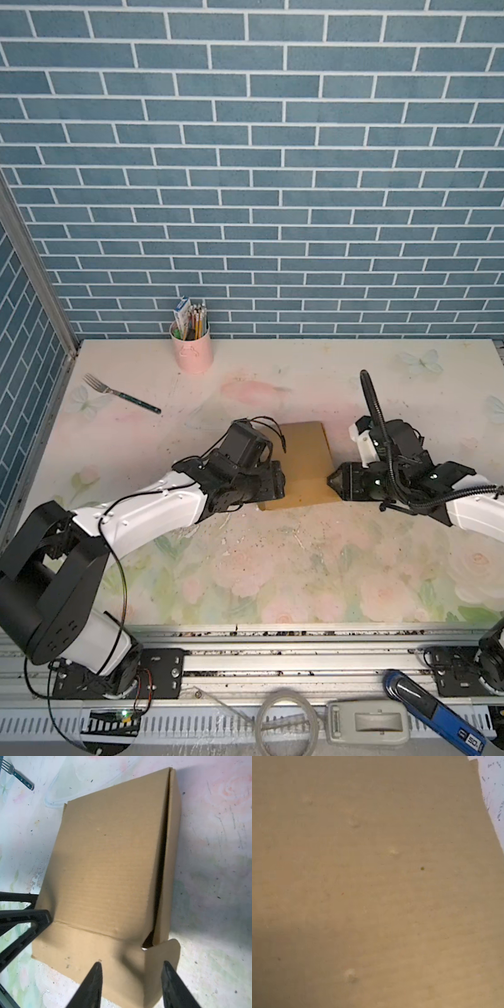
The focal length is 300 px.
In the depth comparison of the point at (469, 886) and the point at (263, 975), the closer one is the point at (263, 975).
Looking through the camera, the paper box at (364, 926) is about 117 millimeters away.
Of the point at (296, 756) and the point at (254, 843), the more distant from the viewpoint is the point at (296, 756).
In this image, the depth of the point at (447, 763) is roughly 191 millimeters.
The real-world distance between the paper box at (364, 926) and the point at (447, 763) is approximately 108 millimeters.
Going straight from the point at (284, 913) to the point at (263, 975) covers 22 millimeters.
